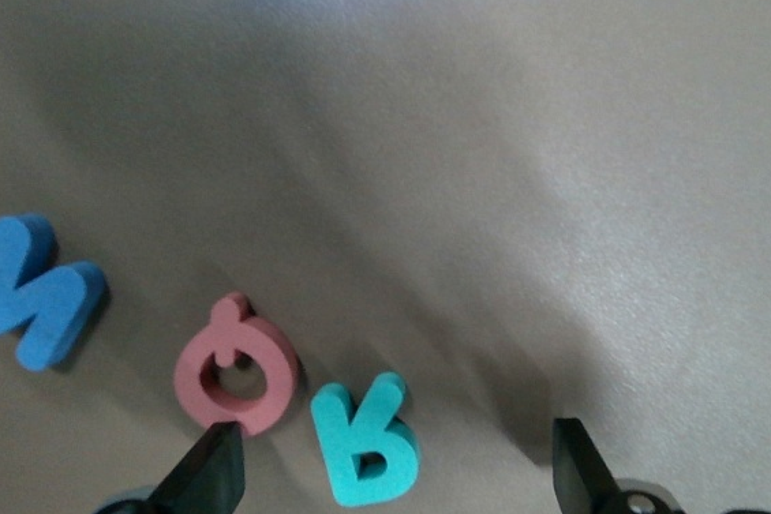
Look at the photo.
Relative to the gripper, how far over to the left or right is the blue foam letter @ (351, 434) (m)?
0.012 to the left

